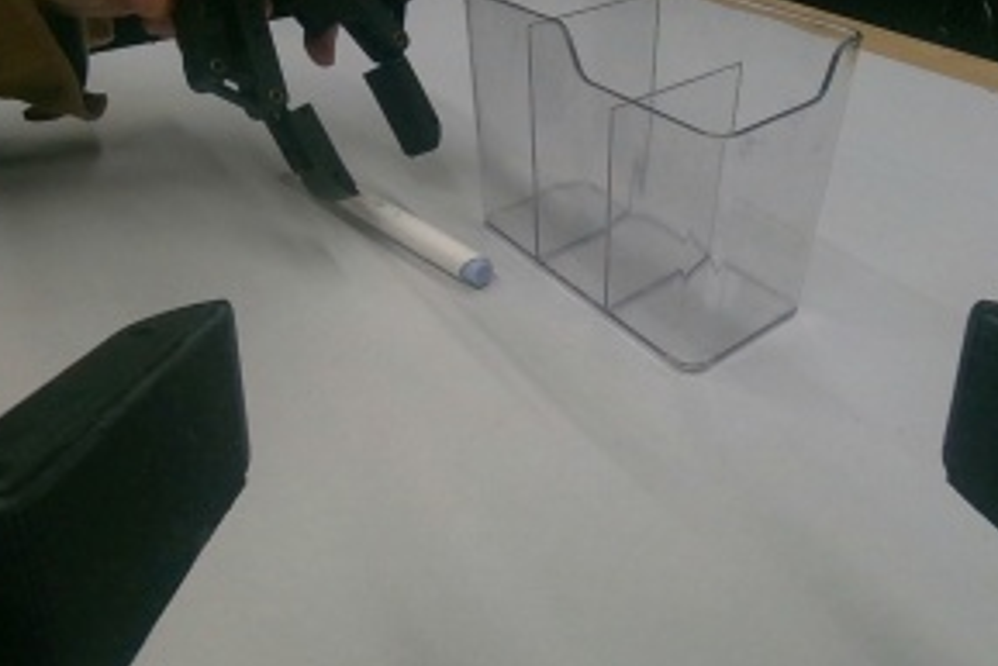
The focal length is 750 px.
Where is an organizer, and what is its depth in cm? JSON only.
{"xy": [695, 229], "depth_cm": 21.8}
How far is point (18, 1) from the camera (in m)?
0.31
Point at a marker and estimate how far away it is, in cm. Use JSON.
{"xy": [395, 222], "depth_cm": 31.2}
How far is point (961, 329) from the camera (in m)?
0.26
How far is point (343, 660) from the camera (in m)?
0.18
